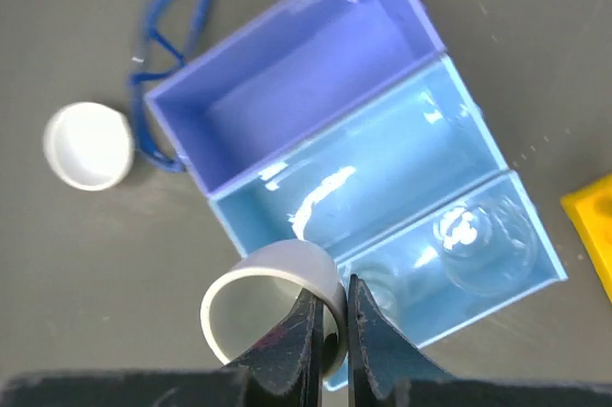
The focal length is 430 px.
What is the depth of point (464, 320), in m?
0.267
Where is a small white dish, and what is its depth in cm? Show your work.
Pixel: (89, 143)
Opposite edges: (44, 146), (134, 146)
Apparent span = 134 - 44 = 90 px
Real span ≈ 7.1 cm
Distance from the camera = focal length * real span / apparent span = 430 * 7.1 / 90 = 33.9 cm
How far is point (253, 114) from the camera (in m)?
0.328
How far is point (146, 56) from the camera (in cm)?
32.9
